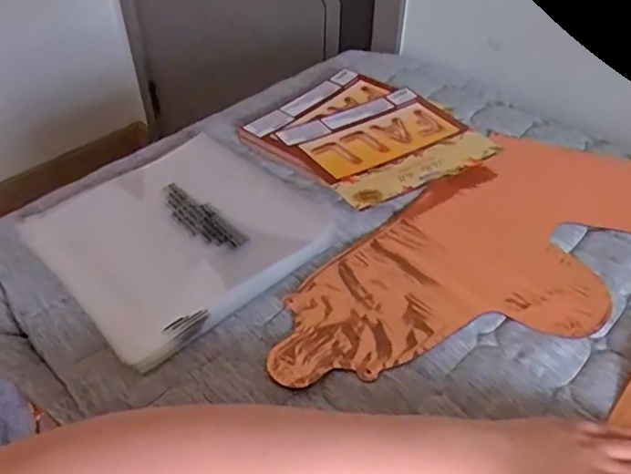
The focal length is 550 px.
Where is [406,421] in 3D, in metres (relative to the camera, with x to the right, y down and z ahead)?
(0.055, 0.112, 0.330)

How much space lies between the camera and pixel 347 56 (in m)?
0.81

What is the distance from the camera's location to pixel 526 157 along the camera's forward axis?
72.4 centimetres

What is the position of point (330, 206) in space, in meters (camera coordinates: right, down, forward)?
(0.015, -0.030, 0.538)

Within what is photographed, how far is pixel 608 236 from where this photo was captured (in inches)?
20.33

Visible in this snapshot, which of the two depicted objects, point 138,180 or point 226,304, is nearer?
point 226,304

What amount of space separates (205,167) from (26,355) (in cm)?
24.8

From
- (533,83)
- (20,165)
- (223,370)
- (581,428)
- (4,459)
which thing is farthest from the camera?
(20,165)

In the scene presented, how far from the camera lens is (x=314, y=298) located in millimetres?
450

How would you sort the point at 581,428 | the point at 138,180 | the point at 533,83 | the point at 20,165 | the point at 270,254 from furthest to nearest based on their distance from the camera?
the point at 20,165
the point at 533,83
the point at 138,180
the point at 270,254
the point at 581,428

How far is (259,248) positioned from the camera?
48.4cm

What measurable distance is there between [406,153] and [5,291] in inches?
15.90

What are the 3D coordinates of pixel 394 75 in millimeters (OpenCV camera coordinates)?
(108, -221, 743)

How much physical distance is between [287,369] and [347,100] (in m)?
0.38

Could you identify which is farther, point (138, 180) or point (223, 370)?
point (138, 180)

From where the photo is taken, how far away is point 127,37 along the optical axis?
184.9 centimetres

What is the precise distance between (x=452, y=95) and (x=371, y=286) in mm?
367

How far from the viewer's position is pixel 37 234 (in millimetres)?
495

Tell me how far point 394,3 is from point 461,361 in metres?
0.78

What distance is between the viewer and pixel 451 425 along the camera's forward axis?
324 mm

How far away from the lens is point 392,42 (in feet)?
3.44

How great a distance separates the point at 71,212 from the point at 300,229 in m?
0.21

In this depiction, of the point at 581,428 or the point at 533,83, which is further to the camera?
the point at 533,83
